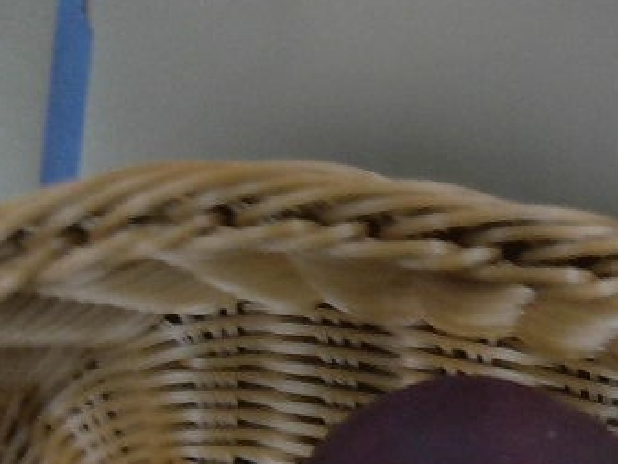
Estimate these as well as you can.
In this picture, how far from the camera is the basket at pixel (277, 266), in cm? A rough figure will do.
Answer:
18 centimetres or so.
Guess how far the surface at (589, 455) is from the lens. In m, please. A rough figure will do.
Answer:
Maybe 0.13 metres.
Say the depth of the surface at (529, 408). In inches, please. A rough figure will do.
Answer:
Looks like 5 inches.
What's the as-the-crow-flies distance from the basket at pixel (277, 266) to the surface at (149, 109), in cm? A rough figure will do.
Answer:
Straight line: 7 centimetres.
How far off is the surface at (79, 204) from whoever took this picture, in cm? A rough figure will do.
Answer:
It's about 16 centimetres away.
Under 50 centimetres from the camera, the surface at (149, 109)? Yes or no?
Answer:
Yes.
